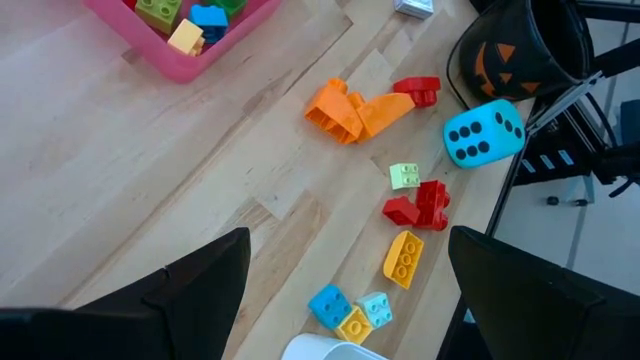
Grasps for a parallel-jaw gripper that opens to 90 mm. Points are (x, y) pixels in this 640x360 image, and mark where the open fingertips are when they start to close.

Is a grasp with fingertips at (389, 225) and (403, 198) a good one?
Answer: Yes

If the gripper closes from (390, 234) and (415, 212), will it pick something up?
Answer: No

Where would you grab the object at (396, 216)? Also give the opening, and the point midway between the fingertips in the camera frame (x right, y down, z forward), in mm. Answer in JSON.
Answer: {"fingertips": [[380, 227], [400, 186]], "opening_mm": 65, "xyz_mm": [86, 30, 412]}

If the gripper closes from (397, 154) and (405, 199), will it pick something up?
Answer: Yes

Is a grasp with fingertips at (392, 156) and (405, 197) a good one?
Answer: Yes

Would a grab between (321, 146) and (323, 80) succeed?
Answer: No

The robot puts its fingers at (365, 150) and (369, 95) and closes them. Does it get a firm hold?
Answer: Yes

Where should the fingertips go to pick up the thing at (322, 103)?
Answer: [[353, 91], [358, 151]]

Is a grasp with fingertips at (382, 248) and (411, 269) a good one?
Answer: Yes

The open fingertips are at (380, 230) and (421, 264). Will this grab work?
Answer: Yes

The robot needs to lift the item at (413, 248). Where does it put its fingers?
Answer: [[372, 246], [420, 271]]

